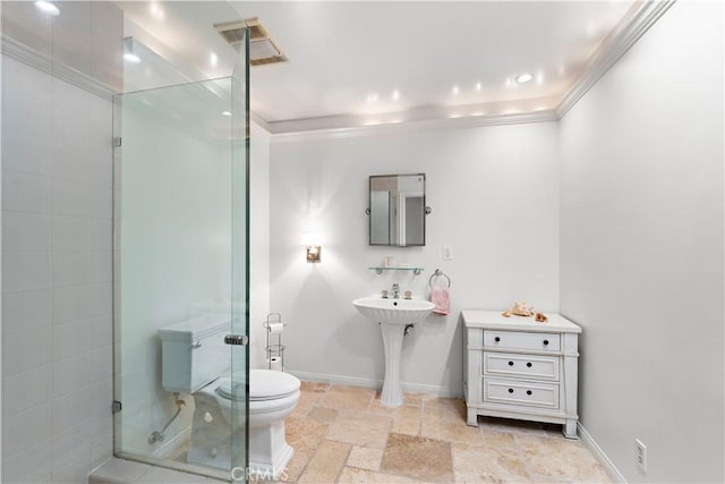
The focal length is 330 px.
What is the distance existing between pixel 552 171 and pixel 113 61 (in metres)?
2.98

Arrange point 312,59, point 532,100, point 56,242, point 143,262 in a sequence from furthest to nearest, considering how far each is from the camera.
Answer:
point 532,100 > point 312,59 > point 143,262 > point 56,242

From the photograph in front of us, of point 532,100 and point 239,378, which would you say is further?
point 532,100

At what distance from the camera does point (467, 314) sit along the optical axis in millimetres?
2580

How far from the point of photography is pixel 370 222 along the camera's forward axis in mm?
2963

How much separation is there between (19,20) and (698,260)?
2.79 meters

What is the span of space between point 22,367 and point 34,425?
266 mm

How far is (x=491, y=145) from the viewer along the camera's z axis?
9.04ft

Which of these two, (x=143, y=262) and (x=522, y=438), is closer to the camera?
(x=143, y=262)

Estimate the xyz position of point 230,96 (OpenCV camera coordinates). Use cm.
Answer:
(-62, -68, 156)

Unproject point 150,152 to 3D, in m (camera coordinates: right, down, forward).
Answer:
(-1.15, -0.48, 1.79)

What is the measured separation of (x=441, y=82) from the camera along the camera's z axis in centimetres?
243

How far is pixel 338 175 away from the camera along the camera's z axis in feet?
10.0

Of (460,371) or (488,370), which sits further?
(460,371)

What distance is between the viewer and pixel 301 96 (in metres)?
2.69

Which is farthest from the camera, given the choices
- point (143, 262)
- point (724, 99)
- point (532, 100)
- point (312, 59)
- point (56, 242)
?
point (532, 100)

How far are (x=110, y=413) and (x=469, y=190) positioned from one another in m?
2.80

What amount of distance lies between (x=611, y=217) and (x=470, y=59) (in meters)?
1.28

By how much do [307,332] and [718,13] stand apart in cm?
313

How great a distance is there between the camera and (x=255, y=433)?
1.87 m

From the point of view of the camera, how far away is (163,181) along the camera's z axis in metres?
1.79

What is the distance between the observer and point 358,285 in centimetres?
301

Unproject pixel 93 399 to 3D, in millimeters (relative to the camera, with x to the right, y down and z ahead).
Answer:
(-1337, 782, 1645)
